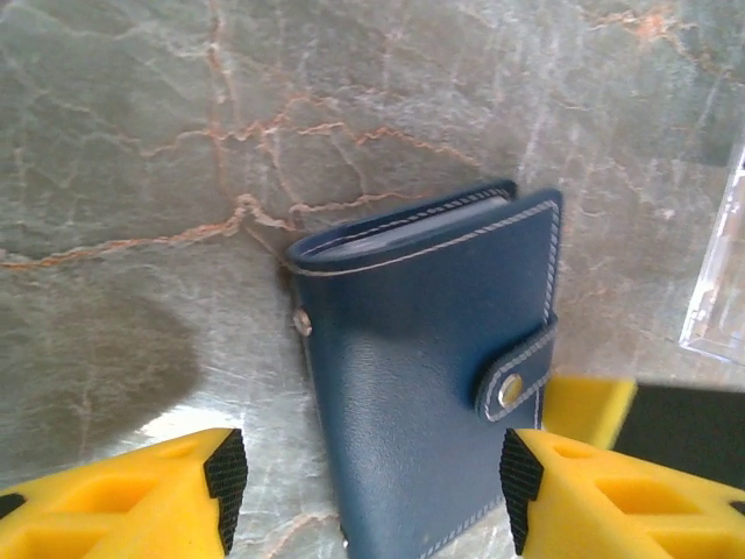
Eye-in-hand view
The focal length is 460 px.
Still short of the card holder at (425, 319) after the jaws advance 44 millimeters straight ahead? No.
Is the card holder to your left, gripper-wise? No.
